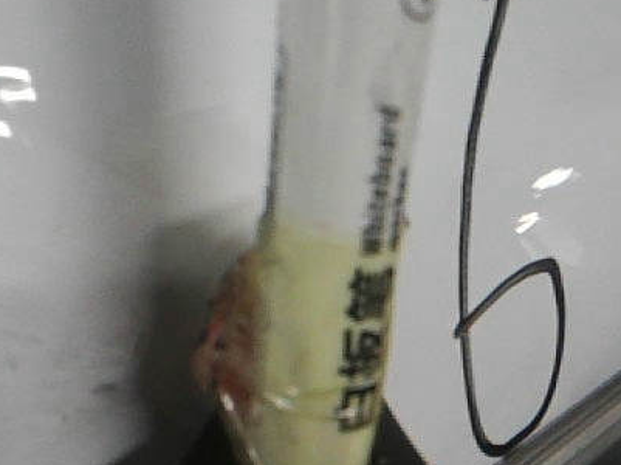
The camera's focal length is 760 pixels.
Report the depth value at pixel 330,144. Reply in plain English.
Somewhere near 75 millimeters.
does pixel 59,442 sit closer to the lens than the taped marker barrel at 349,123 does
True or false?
false
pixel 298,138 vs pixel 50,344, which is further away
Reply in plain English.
Looks like pixel 50,344.
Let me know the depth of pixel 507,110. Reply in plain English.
Close to 151 millimeters.
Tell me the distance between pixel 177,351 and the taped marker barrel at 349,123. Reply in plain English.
Somewhere around 54 millimeters.
